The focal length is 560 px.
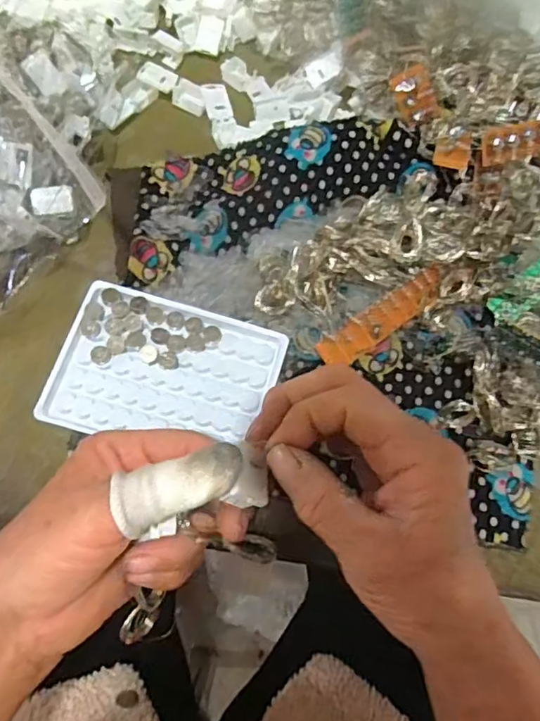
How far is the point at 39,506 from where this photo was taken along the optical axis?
0.767 feet

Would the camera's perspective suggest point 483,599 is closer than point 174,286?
Yes

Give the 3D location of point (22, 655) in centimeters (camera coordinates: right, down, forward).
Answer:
(-10.2, 12.2, 23.0)

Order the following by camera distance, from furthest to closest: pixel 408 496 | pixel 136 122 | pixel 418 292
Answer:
pixel 136 122 → pixel 418 292 → pixel 408 496

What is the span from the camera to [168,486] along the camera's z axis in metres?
0.230

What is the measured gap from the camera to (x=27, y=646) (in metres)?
0.230

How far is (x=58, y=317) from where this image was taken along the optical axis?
36.1 centimetres

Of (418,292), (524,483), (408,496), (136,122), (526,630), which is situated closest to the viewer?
(408,496)

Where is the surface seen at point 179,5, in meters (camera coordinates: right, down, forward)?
(-0.073, -0.286, 0.448)

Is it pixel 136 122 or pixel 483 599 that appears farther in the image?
pixel 136 122

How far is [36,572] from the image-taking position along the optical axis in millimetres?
219

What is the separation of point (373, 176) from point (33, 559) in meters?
0.309

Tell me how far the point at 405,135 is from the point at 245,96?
0.138 meters

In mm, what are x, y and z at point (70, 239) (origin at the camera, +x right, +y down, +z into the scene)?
(-138, -84, 385)

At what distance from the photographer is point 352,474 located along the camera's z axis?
266 mm

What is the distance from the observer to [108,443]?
0.858ft

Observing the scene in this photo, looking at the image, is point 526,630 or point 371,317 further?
point 526,630

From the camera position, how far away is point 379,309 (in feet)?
1.146

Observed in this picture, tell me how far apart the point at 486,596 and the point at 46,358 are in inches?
10.87

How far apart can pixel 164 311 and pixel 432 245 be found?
0.176 metres

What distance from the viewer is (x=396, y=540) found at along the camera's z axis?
21.4 cm

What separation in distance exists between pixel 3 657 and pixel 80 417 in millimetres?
134

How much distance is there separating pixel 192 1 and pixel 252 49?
0.059m
